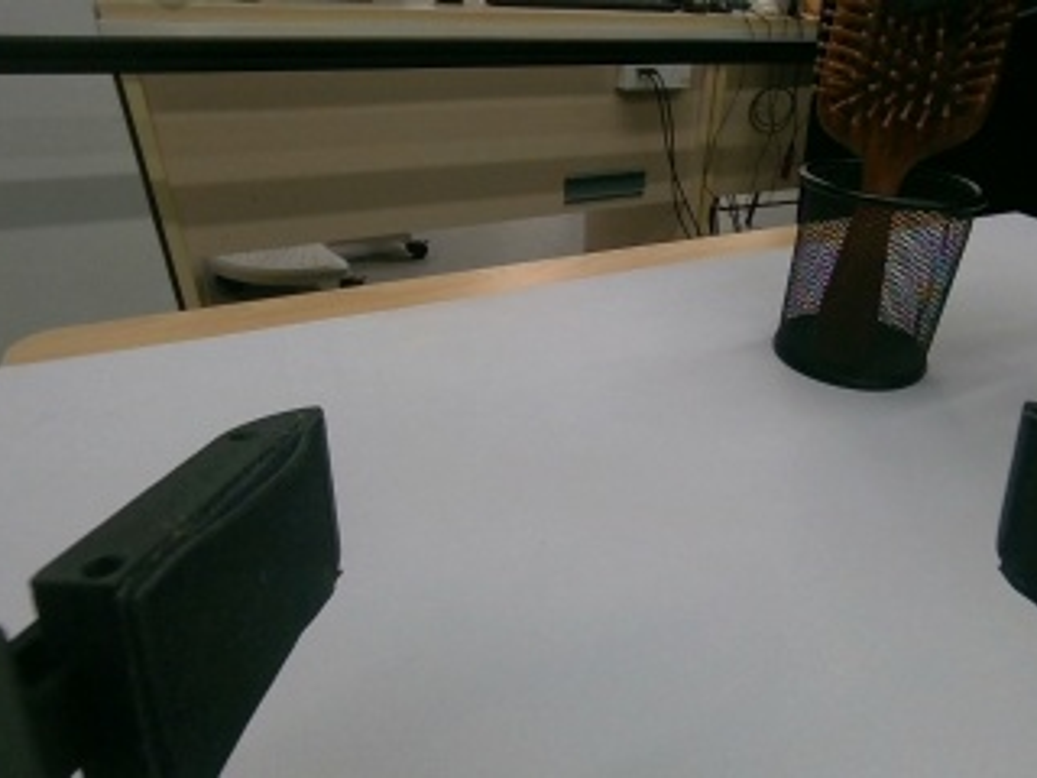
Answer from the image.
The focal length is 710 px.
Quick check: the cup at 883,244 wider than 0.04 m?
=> Yes.
